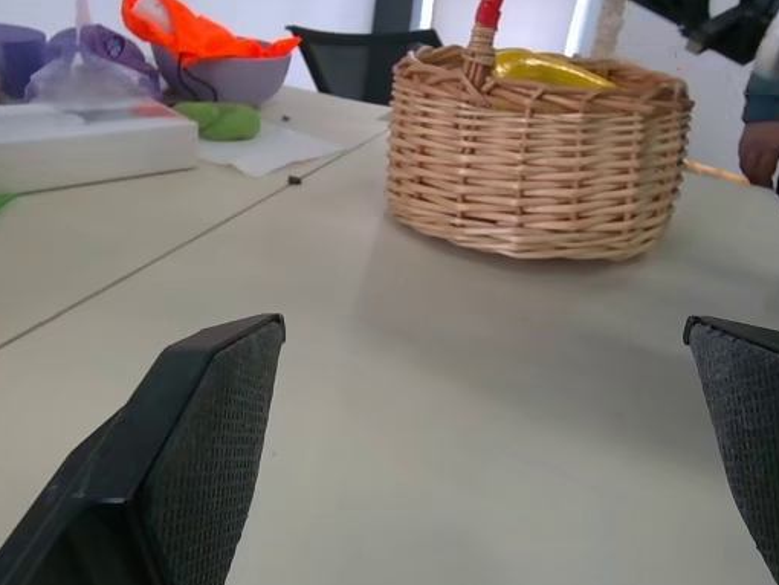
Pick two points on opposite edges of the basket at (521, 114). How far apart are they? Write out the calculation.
True span ≈ 19.6 cm
Opposite edges: (429, 49), (668, 219)
Span in the image = √((668 - 429)² + (219 - 49)²) = 293 px
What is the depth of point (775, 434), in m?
0.077
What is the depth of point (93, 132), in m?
0.389
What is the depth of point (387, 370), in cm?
26.1
